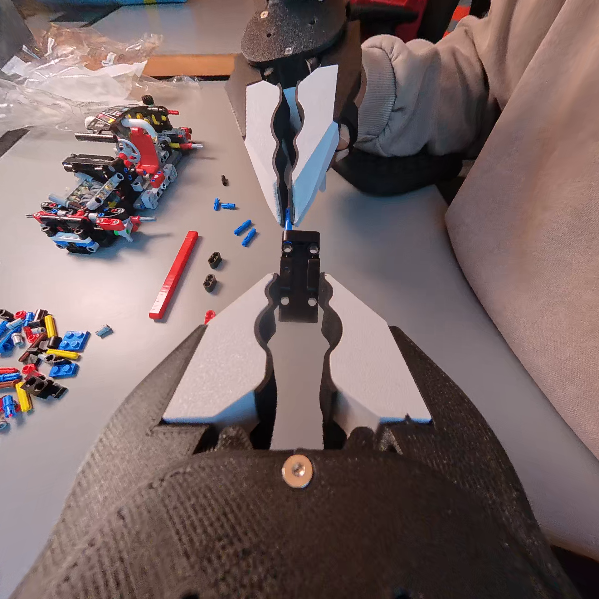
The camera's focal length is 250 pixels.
### Estimate the distance from the camera to point (148, 371). I need it in m. Digits only.
0.188

### Estimate the distance that separates point (559, 217) and point (157, 341). I need it in m. Digits only.
0.303

### Do you think point (77, 26) or point (559, 217) is closer to the camera?
point (559, 217)

### Estimate the distance from the camera to point (157, 341). I need it in m. Digits only.
0.201

### Work out how far point (91, 46) is from the camera's viewpoint. I need it in m. Digits only.
0.425

